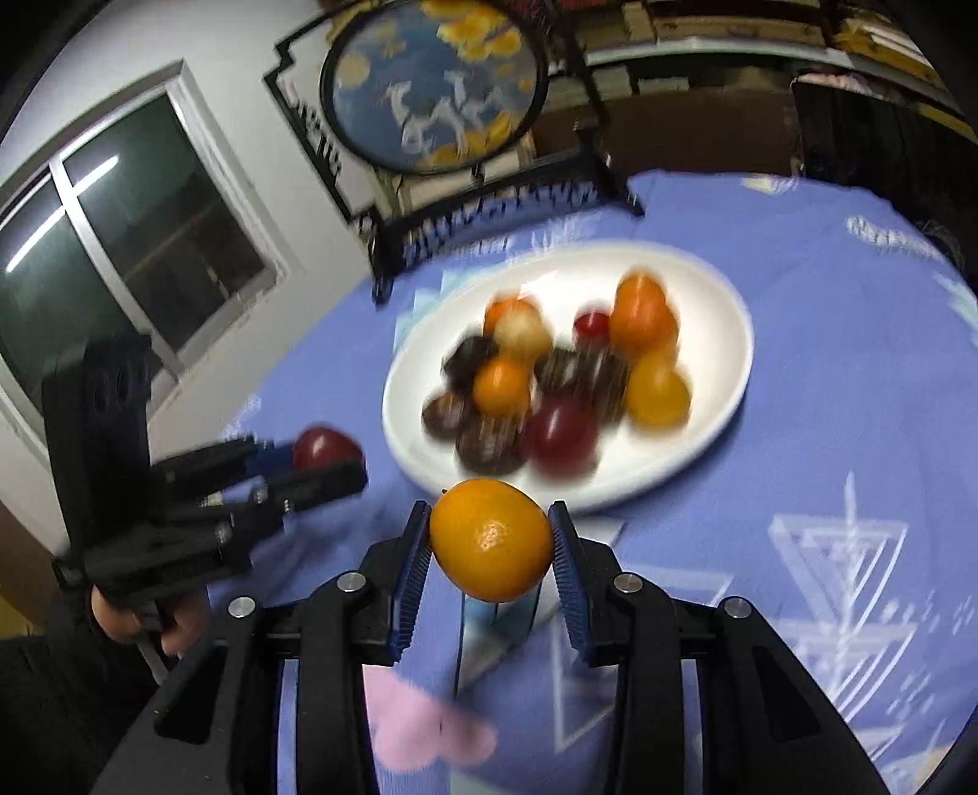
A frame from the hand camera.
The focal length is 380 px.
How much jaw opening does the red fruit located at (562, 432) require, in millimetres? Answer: 36
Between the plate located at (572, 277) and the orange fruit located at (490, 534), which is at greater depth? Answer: plate
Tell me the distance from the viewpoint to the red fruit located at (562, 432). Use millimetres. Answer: 177
